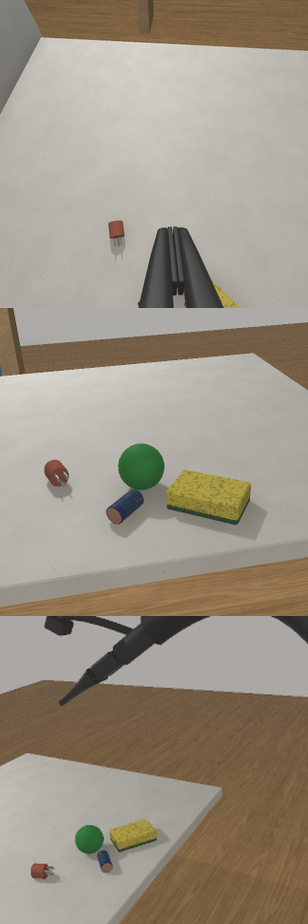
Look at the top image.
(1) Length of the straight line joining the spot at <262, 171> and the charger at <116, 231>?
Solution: roughly 34.5 centimetres
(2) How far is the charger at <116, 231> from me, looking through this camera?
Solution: Looks like 45.1 centimetres.
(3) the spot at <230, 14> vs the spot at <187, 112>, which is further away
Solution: It would be the spot at <230, 14>.
